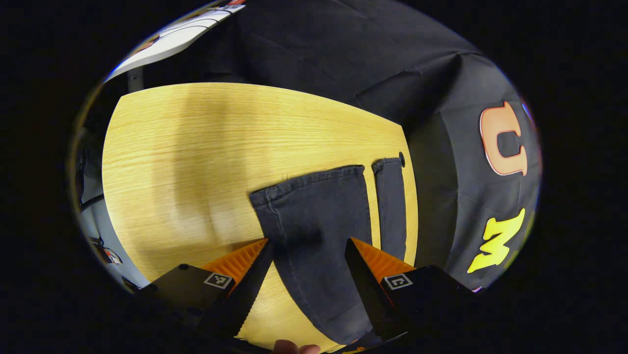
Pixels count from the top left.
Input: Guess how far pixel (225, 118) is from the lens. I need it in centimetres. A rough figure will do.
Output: 12
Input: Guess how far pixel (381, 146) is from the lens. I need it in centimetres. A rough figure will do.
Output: 34
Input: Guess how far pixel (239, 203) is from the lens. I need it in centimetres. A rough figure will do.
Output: 12
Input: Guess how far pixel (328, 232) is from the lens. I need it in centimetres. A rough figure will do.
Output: 18
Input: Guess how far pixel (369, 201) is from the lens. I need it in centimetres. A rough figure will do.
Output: 26
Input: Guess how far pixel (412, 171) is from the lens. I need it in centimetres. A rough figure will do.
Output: 53
